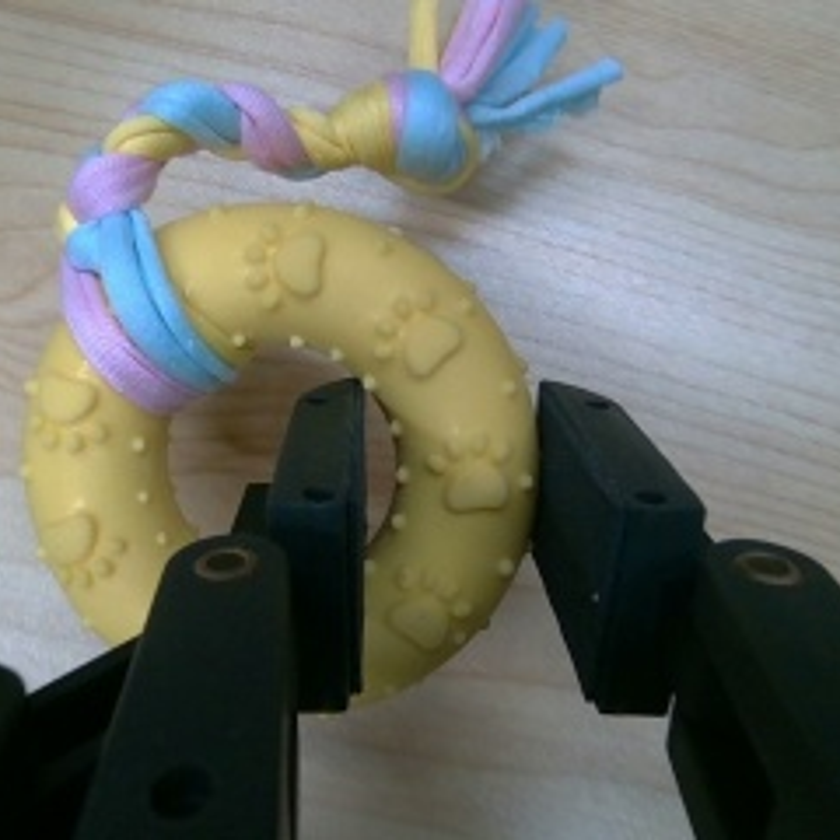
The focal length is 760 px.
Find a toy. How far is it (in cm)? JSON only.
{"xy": [267, 274], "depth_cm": 9.0}
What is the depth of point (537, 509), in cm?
9.7
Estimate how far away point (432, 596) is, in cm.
9.2
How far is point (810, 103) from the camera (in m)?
0.142
